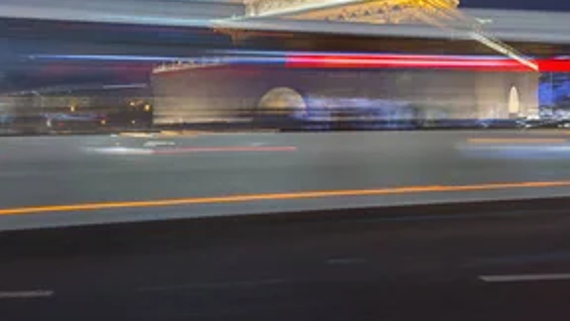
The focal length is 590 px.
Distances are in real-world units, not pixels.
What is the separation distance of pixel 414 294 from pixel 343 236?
1.54m

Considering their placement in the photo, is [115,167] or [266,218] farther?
[115,167]

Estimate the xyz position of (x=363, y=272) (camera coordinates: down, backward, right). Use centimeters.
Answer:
(77, -439, 52)

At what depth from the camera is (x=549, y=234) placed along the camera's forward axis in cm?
587

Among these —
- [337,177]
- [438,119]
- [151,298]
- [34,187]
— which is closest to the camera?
[151,298]

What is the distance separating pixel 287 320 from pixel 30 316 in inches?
56.7

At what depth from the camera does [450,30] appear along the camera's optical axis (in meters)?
15.3

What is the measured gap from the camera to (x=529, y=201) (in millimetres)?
7626

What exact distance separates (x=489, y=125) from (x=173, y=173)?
12.8 metres

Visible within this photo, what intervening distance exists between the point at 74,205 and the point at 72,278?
2.93m

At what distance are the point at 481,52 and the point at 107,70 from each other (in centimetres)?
929

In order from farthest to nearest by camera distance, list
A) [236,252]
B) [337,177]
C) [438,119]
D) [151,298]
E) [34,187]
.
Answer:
[438,119] > [337,177] > [34,187] > [236,252] > [151,298]

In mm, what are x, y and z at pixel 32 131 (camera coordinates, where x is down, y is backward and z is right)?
(-749, -15307, -6943)

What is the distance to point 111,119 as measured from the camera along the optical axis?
15610 mm

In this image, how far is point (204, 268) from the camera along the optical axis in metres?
4.31

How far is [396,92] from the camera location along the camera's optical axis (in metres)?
15.9

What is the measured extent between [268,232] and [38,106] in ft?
32.2

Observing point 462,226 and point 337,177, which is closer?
point 462,226

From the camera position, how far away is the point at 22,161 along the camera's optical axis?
1052cm

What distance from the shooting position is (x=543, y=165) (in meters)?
11.5

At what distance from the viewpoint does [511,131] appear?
65.4 ft

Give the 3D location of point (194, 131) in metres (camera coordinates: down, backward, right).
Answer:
(-0.90, -18.35, -2.85)

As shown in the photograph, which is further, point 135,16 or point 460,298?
point 135,16
